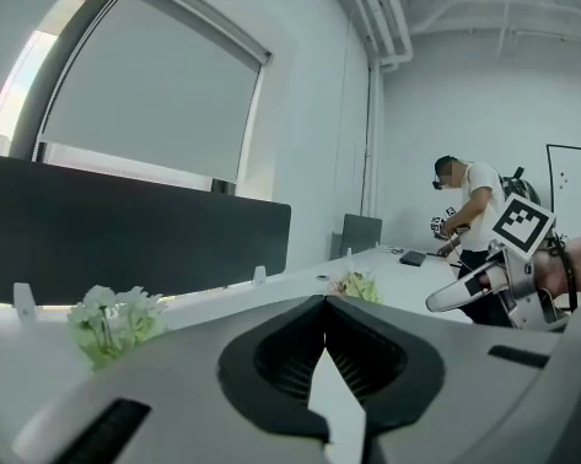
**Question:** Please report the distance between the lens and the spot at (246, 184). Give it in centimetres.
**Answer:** 75.4 centimetres

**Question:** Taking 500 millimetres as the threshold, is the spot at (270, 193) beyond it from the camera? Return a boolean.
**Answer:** True

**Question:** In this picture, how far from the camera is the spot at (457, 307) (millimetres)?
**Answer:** 173 millimetres

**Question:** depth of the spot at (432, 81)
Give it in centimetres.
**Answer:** 116.8 centimetres

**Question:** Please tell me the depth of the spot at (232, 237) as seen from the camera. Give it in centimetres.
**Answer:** 47.3 centimetres

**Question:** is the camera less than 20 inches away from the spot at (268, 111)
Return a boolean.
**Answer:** False

